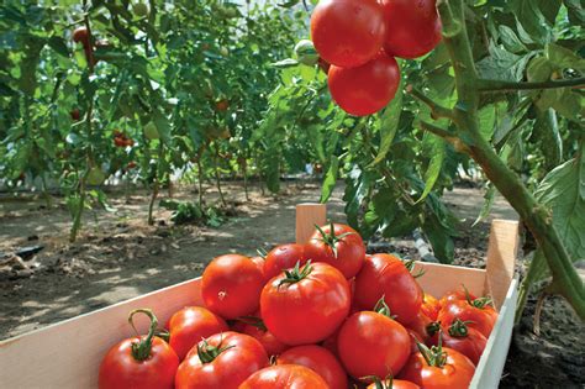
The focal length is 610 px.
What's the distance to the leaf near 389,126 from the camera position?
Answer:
about 20.5 inches
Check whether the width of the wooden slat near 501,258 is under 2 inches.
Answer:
yes
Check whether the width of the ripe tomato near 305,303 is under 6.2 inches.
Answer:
yes
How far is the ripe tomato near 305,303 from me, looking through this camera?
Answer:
about 23.0 inches
